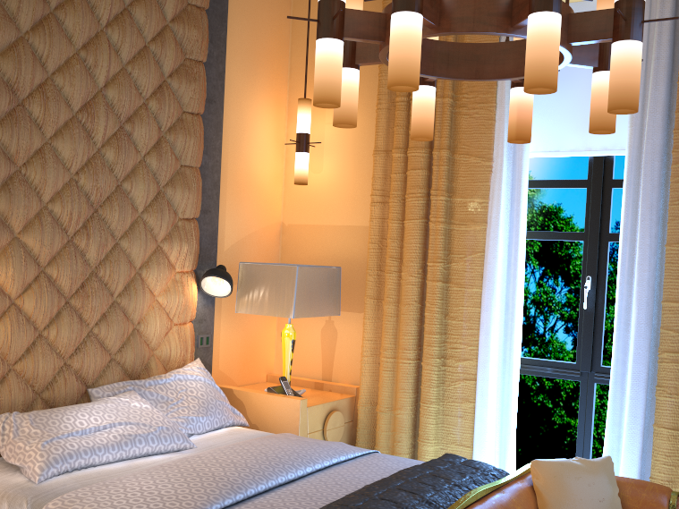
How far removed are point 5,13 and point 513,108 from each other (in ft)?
7.13

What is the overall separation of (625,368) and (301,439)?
170 cm

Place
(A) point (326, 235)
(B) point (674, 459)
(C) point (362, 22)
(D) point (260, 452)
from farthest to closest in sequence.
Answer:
(A) point (326, 235), (B) point (674, 459), (D) point (260, 452), (C) point (362, 22)

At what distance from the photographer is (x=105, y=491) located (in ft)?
9.59

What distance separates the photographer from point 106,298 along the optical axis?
155 inches

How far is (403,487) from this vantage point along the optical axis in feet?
9.88

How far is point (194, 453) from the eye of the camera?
367cm

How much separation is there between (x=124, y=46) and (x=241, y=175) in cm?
119

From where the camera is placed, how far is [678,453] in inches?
152

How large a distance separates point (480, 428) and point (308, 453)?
126 centimetres

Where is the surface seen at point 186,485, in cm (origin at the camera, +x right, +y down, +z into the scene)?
(-58, 87, 295)

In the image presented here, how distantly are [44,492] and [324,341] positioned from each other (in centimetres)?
238

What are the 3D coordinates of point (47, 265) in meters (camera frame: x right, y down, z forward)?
(-1.35, 0.05, 3.66)

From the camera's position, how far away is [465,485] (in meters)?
3.16

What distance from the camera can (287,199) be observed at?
17.4 ft

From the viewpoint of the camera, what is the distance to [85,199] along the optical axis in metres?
3.81

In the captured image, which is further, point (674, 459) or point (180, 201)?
point (180, 201)

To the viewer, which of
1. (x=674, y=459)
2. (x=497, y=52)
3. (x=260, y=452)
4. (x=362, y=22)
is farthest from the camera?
(x=674, y=459)

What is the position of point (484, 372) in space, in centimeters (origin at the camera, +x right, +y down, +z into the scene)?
(80, 65, 436)

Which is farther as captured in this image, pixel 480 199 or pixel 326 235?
pixel 326 235

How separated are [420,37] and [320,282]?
257cm

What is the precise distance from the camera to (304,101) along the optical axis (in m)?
4.96

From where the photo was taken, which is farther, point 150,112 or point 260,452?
point 150,112
